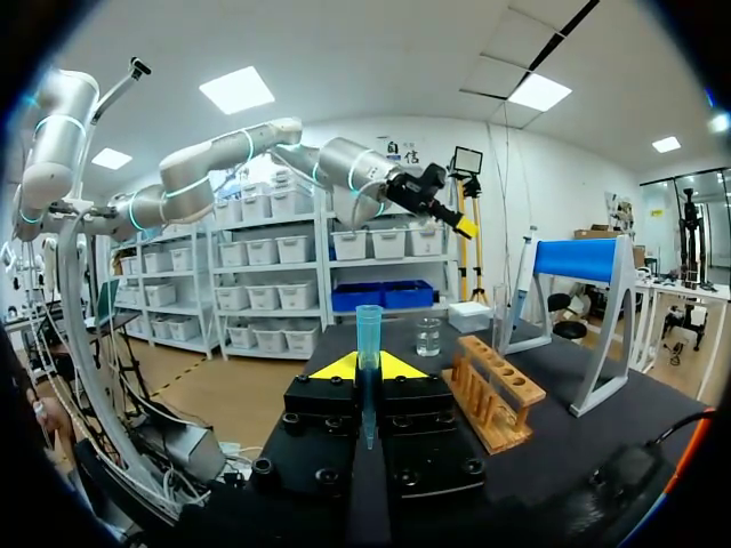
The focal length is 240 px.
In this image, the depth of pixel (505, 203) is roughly 247.8 centimetres.
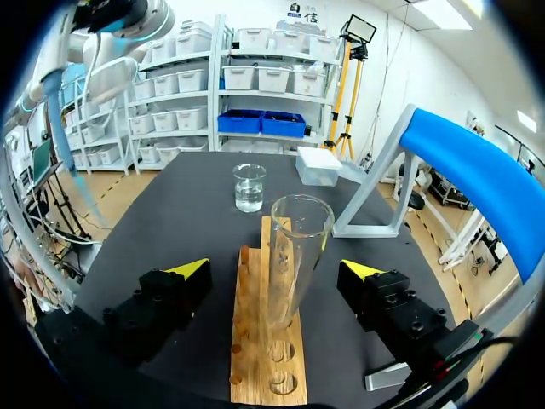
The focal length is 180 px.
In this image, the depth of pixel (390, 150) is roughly 22.9 centimetres.
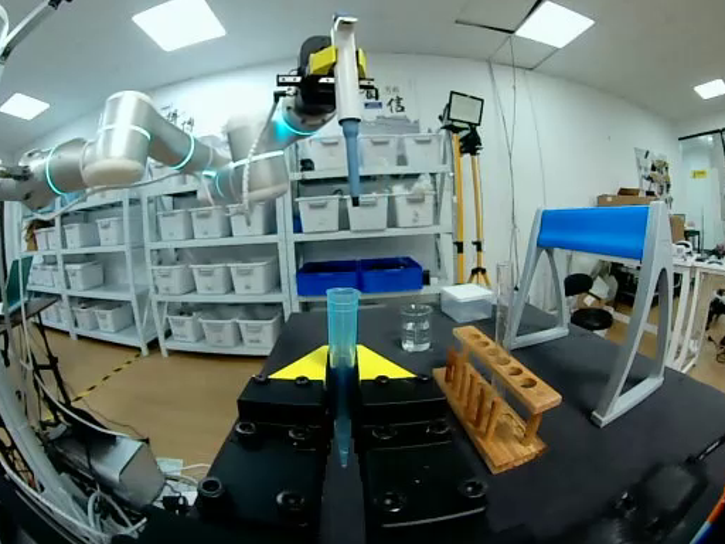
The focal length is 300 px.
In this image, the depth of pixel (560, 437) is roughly 26.2 centimetres.
